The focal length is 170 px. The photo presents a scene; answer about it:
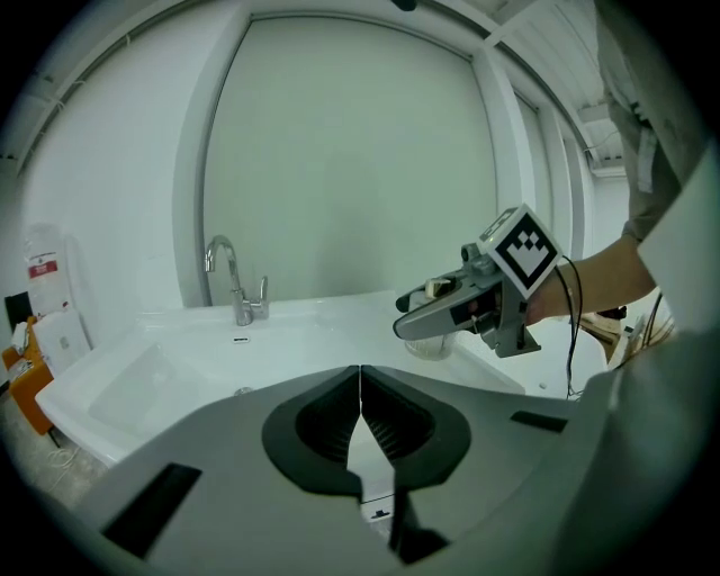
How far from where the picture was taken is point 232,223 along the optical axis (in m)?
0.545

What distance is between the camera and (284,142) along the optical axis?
1.687ft

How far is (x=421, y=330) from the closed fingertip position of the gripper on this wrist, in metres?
0.078

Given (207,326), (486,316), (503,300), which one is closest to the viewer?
(503,300)

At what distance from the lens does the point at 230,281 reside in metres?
0.591

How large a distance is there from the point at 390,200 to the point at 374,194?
7.8 cm

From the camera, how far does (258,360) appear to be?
0.415 m

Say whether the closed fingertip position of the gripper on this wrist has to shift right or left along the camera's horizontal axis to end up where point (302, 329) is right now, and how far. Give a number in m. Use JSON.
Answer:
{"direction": "left", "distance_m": 0.176}

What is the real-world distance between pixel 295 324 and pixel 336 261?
0.305 metres

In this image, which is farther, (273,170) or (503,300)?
(273,170)

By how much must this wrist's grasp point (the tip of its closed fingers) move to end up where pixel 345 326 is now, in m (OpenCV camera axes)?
(-0.049, 0.065, 0.388)

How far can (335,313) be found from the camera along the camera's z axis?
0.543 meters

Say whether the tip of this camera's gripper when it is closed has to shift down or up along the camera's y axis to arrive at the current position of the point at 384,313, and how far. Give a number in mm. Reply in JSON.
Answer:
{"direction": "down", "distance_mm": 31}

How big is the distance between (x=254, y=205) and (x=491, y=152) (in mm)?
1338

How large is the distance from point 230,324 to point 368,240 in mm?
587

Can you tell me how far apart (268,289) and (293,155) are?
54.2 cm

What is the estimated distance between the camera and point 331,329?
48.7 centimetres

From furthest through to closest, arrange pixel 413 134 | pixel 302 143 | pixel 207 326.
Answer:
pixel 413 134 > pixel 302 143 > pixel 207 326

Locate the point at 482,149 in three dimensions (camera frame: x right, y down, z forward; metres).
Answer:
(0.727, -0.825, 0.708)

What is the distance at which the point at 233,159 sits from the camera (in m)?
0.483

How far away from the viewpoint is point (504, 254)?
0.121 metres

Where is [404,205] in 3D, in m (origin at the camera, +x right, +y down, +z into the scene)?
(0.195, -0.359, 0.684)

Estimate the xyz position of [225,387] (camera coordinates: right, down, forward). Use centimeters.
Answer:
(-36.9, 27.7, 35.6)

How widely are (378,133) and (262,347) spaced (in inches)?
36.45

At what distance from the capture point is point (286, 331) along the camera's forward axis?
46.2 cm

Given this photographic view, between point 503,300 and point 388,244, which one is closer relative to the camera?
point 503,300
